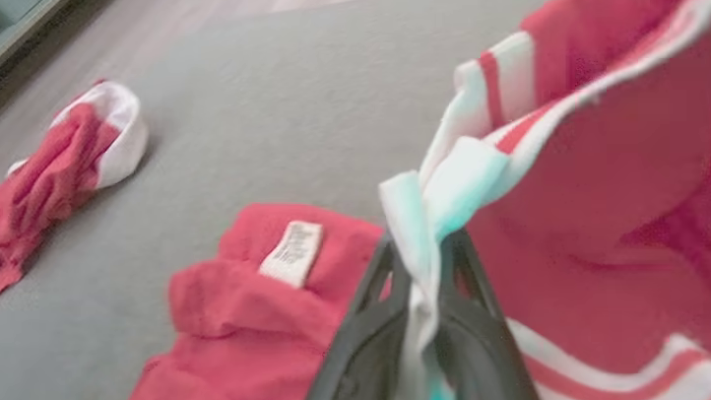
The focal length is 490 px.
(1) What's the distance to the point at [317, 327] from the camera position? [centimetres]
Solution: 22.5 centimetres
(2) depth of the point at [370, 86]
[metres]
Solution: 0.353 metres
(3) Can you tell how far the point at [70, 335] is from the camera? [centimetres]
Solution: 35.2 centimetres
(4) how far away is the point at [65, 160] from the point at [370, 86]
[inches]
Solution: 9.8 inches
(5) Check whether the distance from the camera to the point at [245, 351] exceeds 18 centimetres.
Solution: yes
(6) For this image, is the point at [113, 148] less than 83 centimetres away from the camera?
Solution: yes
